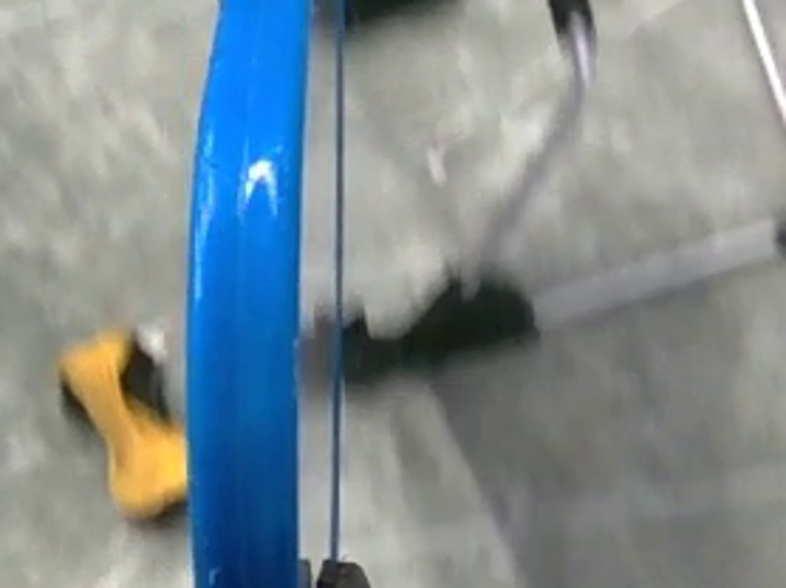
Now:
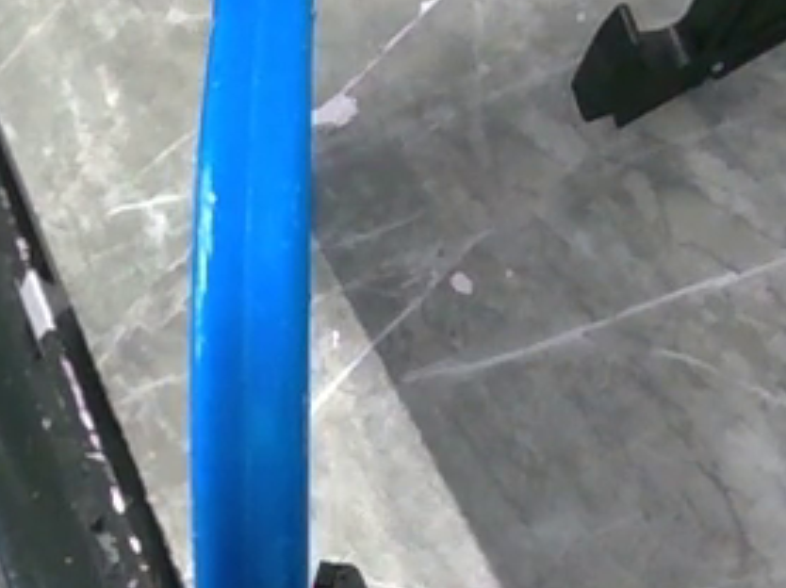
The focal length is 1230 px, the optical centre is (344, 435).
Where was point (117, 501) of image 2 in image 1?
out of view
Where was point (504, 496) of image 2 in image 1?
out of view
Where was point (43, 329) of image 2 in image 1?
out of view
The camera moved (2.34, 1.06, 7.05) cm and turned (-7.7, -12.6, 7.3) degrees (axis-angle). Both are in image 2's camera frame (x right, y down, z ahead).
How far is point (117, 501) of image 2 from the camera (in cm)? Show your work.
Match in image 1: out of view, so can't triangulate
Estimated depth ≈ 42.6 cm
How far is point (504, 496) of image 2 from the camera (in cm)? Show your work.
Match in image 1: out of view, so can't triangulate
Estimated depth ≈ 33.7 cm
